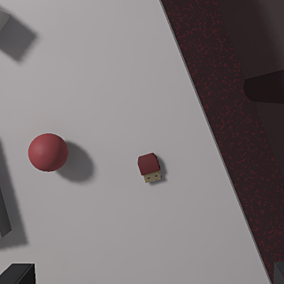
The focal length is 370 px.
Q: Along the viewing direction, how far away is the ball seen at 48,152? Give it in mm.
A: about 392 millimeters
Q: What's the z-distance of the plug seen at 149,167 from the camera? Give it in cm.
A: about 41.4 centimeters
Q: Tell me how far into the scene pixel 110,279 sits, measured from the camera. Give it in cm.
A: about 44.6 centimeters
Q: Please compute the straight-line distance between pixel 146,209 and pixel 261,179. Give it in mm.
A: about 757 millimeters
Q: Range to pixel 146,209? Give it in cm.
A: about 43.1 centimeters
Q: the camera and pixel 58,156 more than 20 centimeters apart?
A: yes
